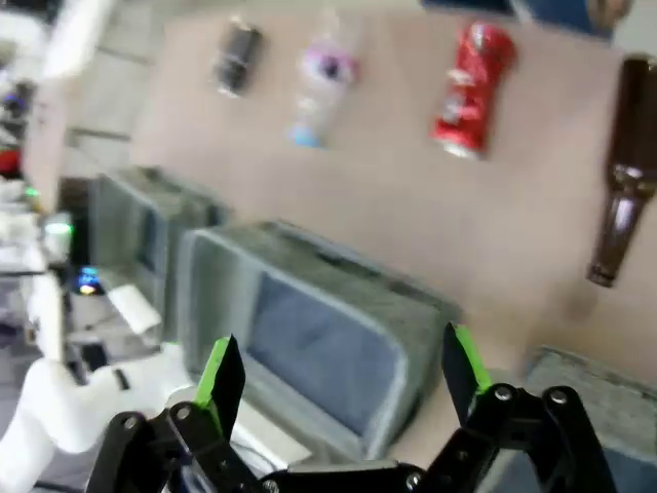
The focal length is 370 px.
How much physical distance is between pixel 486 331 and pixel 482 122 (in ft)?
0.637

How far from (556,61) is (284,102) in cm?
38.4

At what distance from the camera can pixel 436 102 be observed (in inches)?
14.06

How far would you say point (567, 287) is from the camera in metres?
0.269

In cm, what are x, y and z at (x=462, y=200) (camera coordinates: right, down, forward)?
(13.6, -5.5, 34.1)

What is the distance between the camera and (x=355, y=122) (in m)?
0.434

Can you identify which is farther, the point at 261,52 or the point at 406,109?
the point at 261,52

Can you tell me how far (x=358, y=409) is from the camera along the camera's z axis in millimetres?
414

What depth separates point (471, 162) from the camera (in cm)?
33.3

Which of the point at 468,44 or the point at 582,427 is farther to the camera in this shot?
the point at 468,44

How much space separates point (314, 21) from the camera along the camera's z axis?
1.595ft

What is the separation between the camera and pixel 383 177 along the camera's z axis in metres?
0.407

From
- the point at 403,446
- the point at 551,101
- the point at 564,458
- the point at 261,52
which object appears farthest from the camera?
the point at 261,52

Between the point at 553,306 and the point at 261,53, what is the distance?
57.1 cm

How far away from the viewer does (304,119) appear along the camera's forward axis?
19.53 inches

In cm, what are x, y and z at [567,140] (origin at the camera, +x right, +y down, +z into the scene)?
(21.3, -10.2, 26.4)

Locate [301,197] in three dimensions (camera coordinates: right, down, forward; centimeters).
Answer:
(-2.7, -8.1, 49.8)

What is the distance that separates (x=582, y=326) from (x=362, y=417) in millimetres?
262

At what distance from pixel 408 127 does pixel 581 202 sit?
0.199m

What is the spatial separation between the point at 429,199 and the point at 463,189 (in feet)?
0.126

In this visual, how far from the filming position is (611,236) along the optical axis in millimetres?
237

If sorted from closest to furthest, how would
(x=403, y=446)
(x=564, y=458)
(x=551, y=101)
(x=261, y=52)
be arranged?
(x=564, y=458) → (x=551, y=101) → (x=403, y=446) → (x=261, y=52)

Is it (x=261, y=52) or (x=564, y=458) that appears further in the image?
(x=261, y=52)
